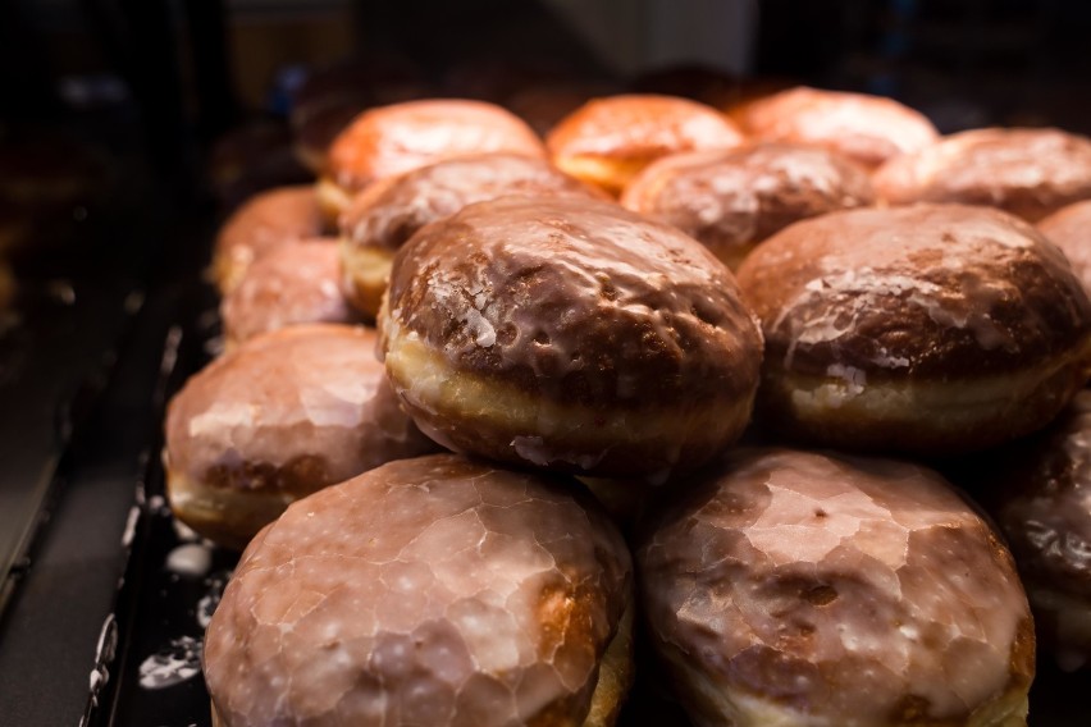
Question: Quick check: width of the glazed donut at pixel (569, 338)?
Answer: 8.8 cm

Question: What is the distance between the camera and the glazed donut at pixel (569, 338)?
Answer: 29.7 cm

